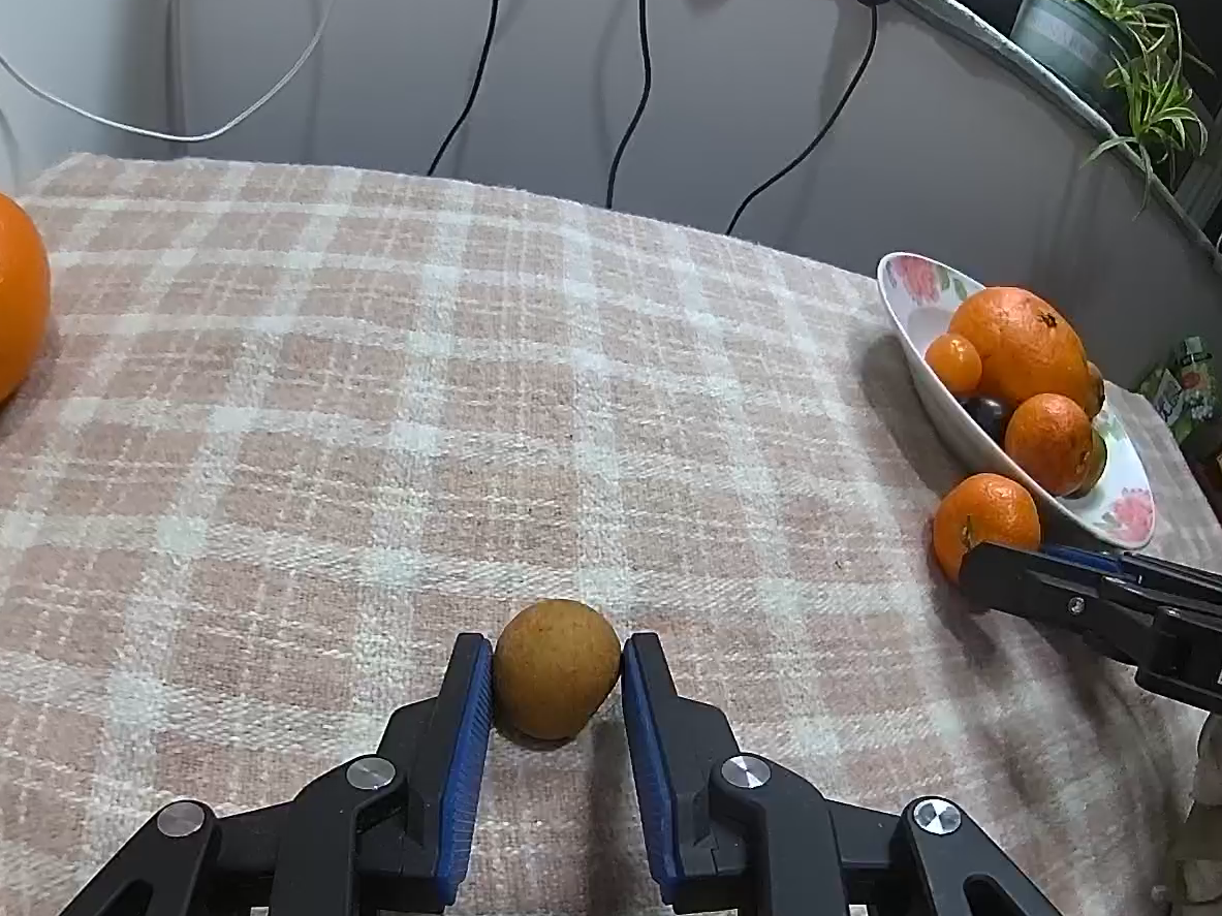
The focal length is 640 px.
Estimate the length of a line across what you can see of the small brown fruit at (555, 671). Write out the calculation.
True span ≈ 2.7 cm
Opposite edges: (549, 742), (562, 599)
Span in pixels = sqrt((562 - 549)^2 + (742 - 599)^2) = 144 px
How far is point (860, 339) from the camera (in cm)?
25.7
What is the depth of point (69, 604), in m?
0.103
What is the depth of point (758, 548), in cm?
16.5
